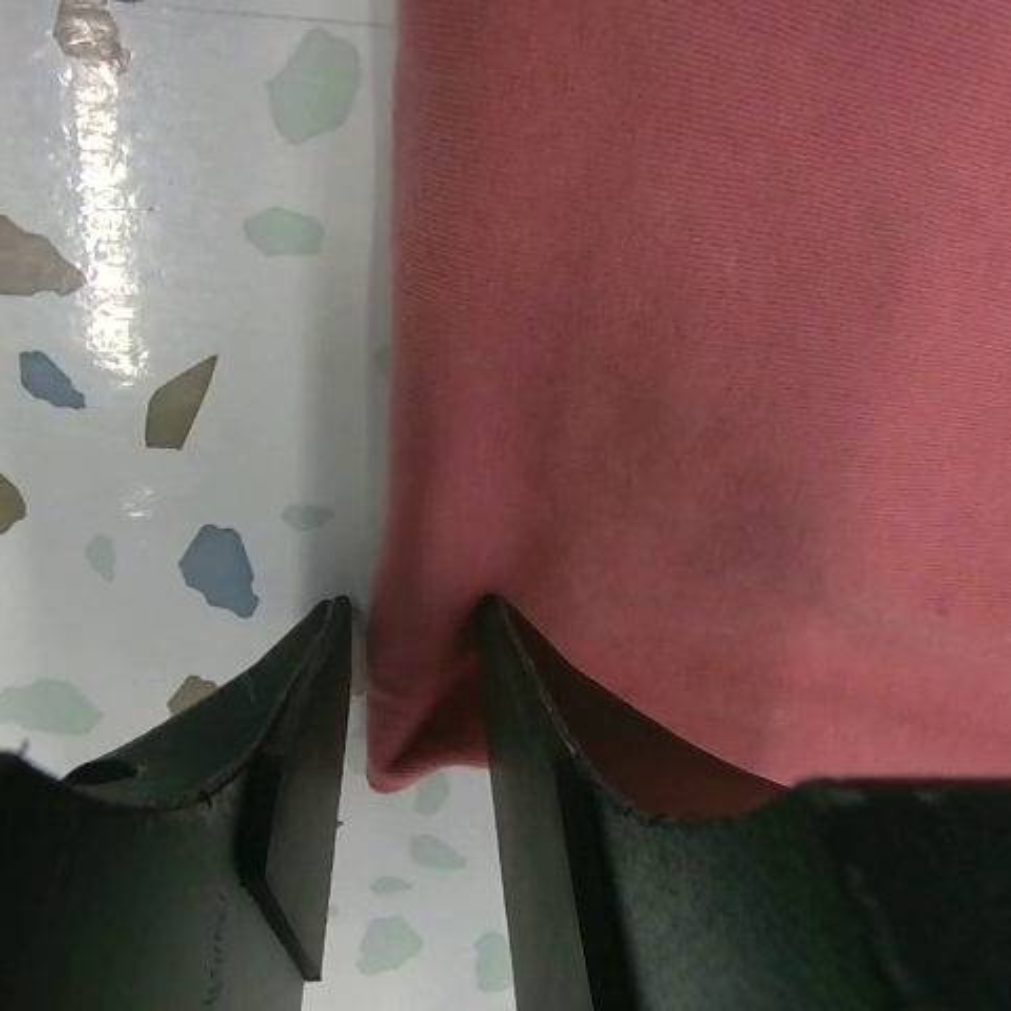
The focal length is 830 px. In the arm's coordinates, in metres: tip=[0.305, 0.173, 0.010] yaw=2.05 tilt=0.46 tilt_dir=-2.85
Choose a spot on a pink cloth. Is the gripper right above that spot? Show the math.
Pink cloth: at (736, 352)
Where the gripper would land: (411, 618)
Error right in the picture ≈ 0.053 m
Error up in the picture ≈ 0.047 m
Picture right, in the arm's axes = (cos(yaw), sin(yaw)) = (cos(2.05), sin(2.05)) = (-0.461, 0.887)
Picture up, in the arm's axes = (-sin(yaw), cos(yaw)) = (-0.887, -0.461)
Move = error right × picture right + error up × picture up = 0.053 × (-0.461, 0.887) + 0.047 × (-0.887, -0.461) = (-0.066, 0.025) m
Goal = tip + move = (0.305, 0.173) + (-0.066, 0.025) = (0.239, 0.198) m
Length of the move = √((-0.066)² + 0.025²) = 0.071 m
Lined up (within 0.02 m)? 0.071 ≥ 0.02, so no
